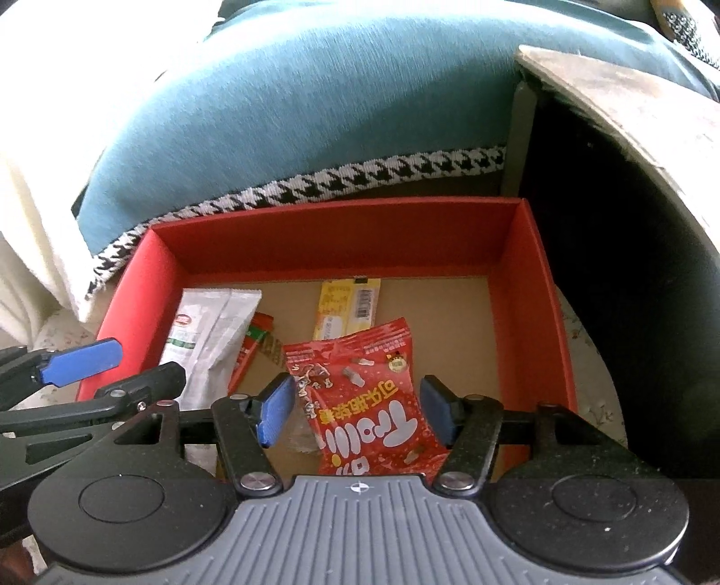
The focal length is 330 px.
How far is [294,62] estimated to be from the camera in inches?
7.01

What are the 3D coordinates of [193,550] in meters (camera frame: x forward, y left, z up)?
(0.034, 0.024, -0.036)

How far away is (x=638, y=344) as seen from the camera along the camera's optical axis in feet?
0.471

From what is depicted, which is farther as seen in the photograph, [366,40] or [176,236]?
[176,236]

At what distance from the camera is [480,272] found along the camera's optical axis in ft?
0.772

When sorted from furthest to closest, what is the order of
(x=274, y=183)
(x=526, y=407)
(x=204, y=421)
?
1. (x=274, y=183)
2. (x=526, y=407)
3. (x=204, y=421)

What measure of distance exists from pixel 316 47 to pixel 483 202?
0.506 ft

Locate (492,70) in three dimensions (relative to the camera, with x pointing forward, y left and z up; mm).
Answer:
(179, -92, 162)

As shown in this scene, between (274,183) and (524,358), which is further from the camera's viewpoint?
(274,183)

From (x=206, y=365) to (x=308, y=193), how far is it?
0.438ft

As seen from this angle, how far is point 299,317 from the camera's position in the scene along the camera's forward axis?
242mm

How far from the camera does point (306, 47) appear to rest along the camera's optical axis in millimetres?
179

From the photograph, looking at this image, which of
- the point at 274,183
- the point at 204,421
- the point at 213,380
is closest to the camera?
the point at 204,421

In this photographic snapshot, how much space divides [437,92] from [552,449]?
0.218 meters

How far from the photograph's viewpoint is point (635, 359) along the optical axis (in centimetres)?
14.8

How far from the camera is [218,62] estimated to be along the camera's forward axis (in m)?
0.187

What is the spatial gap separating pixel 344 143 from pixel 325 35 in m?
0.088

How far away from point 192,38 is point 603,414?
1.909 feet

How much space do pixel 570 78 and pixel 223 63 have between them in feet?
0.761

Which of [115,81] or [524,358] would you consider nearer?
[524,358]

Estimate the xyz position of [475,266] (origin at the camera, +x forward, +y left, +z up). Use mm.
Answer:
(233, -84, 27)

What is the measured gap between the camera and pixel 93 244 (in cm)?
21.1

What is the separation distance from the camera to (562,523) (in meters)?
0.038
